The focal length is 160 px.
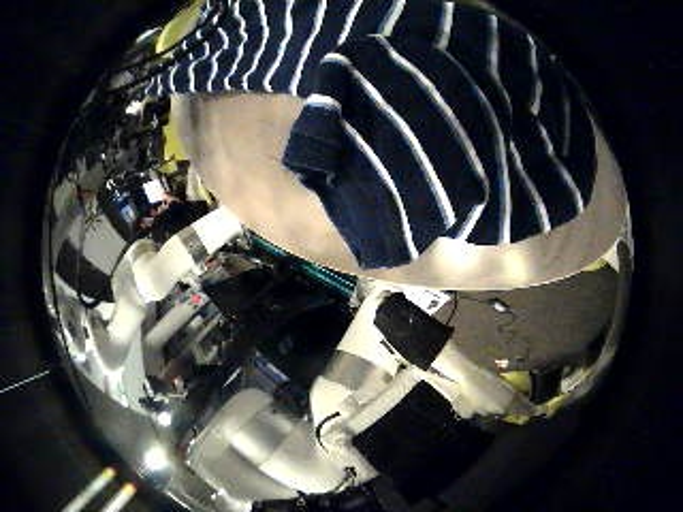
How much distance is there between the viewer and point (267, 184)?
17.4cm

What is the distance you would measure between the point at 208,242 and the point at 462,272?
484 millimetres

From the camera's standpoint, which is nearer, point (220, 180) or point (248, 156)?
point (248, 156)

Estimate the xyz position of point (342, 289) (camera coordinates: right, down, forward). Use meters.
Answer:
(0.012, 0.078, 0.336)

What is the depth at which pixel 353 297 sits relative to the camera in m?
0.312

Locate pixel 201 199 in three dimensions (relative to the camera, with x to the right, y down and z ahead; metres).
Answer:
(-1.208, -0.471, 1.129)

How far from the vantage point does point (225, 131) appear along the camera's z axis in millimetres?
154

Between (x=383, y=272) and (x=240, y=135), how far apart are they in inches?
9.04

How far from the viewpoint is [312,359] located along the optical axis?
0.944 feet

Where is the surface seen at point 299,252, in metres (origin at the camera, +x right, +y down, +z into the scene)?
(-0.052, 0.001, 0.225)

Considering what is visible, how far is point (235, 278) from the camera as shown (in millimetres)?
426

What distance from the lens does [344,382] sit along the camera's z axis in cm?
15.8

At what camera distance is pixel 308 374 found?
0.836ft

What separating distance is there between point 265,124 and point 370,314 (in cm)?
27.4

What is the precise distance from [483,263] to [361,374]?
0.177 metres

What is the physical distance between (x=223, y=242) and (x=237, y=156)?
0.935 feet

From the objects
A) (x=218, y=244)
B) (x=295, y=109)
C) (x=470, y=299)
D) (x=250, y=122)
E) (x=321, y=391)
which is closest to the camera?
(x=295, y=109)

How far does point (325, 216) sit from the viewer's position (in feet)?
0.519

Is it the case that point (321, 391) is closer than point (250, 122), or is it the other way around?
point (250, 122)

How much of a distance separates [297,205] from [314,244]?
5.0 cm

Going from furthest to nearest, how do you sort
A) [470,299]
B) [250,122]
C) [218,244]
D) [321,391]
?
1. [470,299]
2. [218,244]
3. [321,391]
4. [250,122]

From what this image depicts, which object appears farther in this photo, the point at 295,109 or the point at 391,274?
the point at 391,274

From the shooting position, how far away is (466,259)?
0.105m
